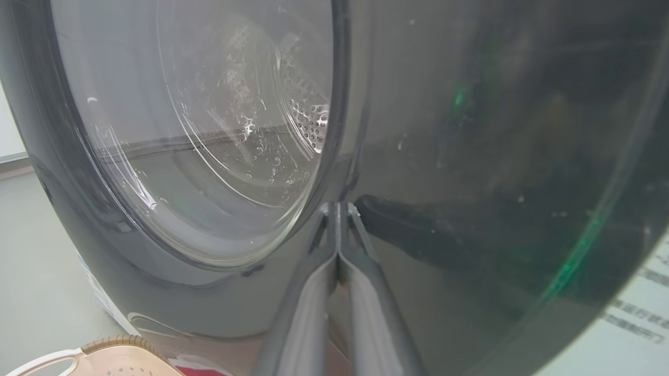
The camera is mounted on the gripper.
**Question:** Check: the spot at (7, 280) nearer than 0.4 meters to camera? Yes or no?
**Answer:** No.

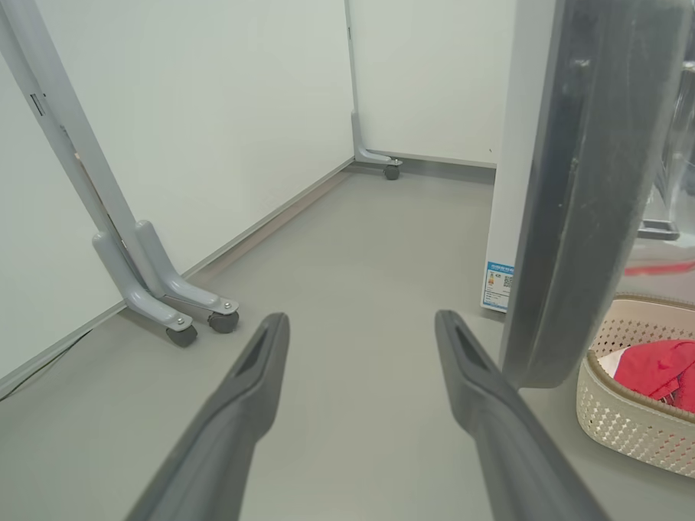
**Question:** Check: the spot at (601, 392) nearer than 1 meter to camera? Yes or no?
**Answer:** Yes.

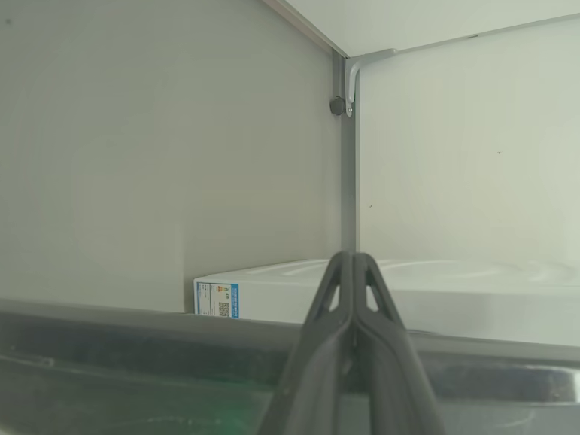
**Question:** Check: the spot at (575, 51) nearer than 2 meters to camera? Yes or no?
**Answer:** Yes.

